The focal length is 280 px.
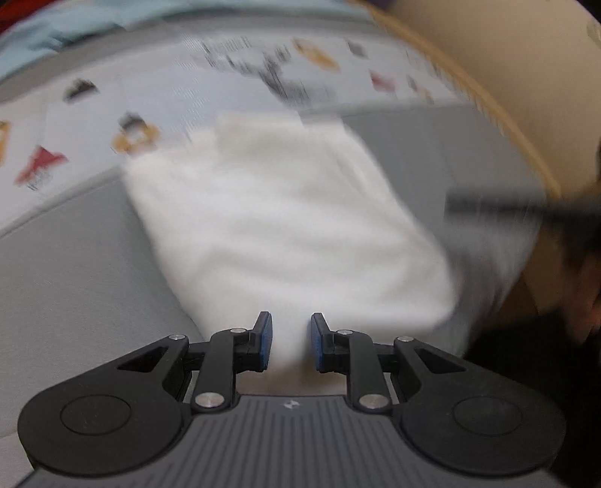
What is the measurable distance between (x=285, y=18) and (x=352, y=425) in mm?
831

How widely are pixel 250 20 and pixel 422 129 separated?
0.482m

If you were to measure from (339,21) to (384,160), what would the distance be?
69.5 cm

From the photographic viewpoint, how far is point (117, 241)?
21.0cm

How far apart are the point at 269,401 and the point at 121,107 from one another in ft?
1.265

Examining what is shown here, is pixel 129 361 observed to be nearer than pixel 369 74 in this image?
Yes

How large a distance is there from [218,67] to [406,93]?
0.390 metres

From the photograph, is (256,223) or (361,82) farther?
(361,82)

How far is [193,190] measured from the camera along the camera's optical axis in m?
0.185

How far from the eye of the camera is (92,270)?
193mm

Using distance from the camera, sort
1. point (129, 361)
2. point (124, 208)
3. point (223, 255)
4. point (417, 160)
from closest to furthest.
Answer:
point (129, 361) → point (223, 255) → point (124, 208) → point (417, 160)

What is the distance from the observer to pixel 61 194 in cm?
21.0

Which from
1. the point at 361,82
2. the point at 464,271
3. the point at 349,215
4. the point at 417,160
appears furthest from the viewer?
the point at 361,82

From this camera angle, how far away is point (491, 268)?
328mm

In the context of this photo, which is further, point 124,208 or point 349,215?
point 124,208

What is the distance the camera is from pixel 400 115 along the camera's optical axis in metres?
0.436

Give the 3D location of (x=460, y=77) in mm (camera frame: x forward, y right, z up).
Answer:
(645, 531, 553)

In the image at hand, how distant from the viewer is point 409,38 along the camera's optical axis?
70.3cm

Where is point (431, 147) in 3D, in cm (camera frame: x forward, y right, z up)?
(41.5, 23.6, 17.8)

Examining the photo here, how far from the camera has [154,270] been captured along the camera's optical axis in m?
0.210

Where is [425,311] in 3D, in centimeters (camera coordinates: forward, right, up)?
(17.6, 9.1, -4.2)

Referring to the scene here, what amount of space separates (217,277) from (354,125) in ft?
1.058

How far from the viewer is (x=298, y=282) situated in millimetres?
163
